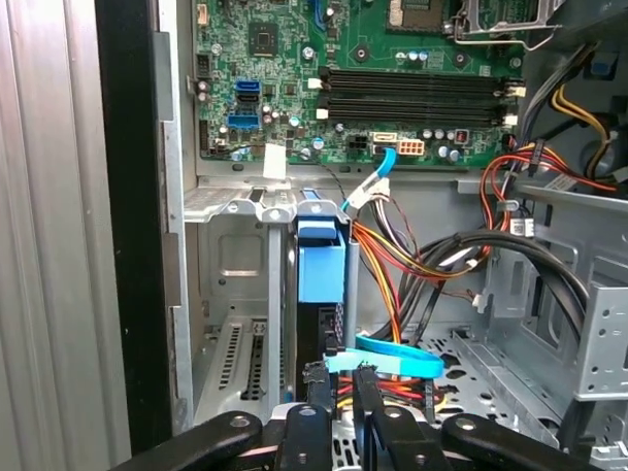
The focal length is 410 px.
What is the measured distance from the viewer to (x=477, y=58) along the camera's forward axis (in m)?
0.312

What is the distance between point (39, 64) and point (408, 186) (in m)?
0.301

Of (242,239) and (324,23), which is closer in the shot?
(324,23)

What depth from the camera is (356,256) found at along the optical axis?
197mm

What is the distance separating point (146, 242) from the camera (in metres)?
0.161

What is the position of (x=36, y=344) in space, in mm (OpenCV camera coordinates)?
(-240, 95, 346)

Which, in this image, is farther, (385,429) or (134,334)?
(134,334)

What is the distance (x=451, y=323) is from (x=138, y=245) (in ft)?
0.976

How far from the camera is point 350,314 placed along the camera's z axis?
0.201m

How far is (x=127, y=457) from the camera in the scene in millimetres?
376

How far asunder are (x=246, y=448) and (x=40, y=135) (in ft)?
1.038

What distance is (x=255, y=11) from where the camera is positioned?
0.960ft

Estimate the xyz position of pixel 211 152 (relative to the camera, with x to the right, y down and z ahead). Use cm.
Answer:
(-7.7, -6.3, 30.7)

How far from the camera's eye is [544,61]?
1.069 ft

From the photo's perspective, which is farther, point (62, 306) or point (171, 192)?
point (62, 306)

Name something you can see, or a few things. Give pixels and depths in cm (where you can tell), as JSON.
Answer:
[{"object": "disk", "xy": [319, 277], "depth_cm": 18.8}, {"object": "blue data cable", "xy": [386, 358]}]

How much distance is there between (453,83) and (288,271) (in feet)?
0.688

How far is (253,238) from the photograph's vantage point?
1.124 feet
